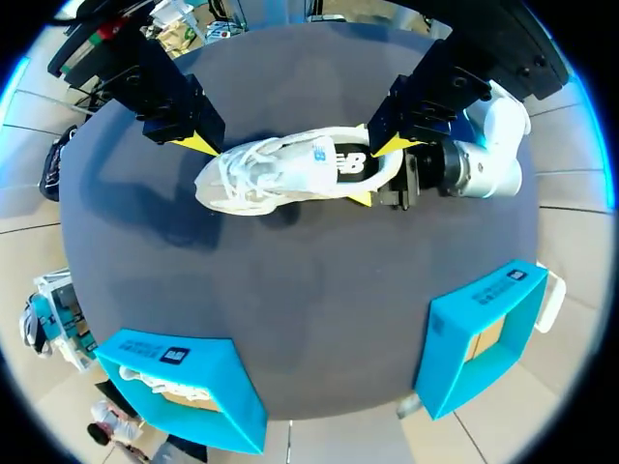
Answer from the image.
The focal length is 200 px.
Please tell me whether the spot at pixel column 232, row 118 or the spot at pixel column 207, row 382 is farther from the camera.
spot at pixel column 232, row 118
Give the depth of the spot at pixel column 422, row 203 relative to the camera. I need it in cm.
31.2
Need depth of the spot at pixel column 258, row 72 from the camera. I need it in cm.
29.8
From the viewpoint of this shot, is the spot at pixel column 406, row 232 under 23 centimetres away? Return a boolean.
false
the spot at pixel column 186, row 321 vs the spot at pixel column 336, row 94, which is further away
spot at pixel column 186, row 321
